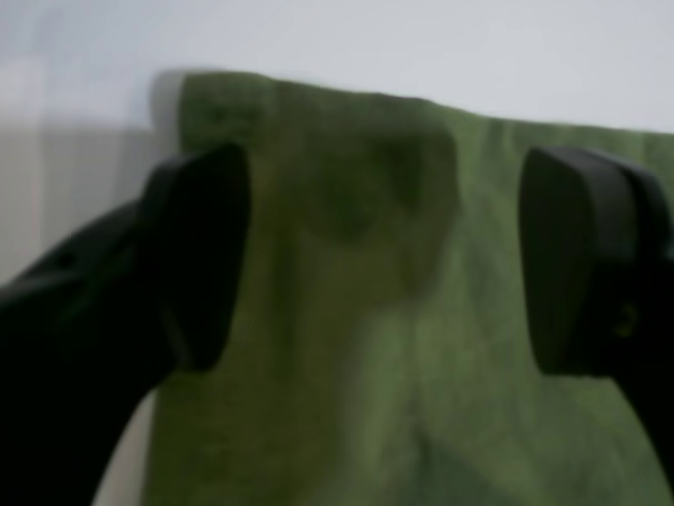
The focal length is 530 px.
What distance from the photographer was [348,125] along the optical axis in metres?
0.113

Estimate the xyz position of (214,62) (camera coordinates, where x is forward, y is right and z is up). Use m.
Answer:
(0.134, -0.030, 0.048)

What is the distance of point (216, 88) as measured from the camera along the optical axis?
12.9 centimetres

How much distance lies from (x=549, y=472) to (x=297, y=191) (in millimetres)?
81

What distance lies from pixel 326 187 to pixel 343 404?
0.148 ft

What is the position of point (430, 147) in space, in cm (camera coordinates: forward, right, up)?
(11.4, 2.1, 2.3)

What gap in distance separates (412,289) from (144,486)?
0.213 feet

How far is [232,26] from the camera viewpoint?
135 mm

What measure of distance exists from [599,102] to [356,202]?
3.32 inches

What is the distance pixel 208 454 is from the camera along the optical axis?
0.107m

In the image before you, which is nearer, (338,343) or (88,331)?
(88,331)

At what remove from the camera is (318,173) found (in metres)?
0.114

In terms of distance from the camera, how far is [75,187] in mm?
128

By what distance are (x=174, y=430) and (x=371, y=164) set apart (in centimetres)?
6.5

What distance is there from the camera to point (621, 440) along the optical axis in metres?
0.114

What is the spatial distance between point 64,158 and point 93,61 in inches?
0.96

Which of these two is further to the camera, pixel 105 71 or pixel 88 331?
pixel 105 71

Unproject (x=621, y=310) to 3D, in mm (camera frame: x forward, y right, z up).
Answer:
(77, 43, -9)

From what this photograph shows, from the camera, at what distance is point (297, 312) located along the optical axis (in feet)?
0.367

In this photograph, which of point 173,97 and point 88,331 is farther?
point 173,97

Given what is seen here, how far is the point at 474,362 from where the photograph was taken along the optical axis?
0.114m
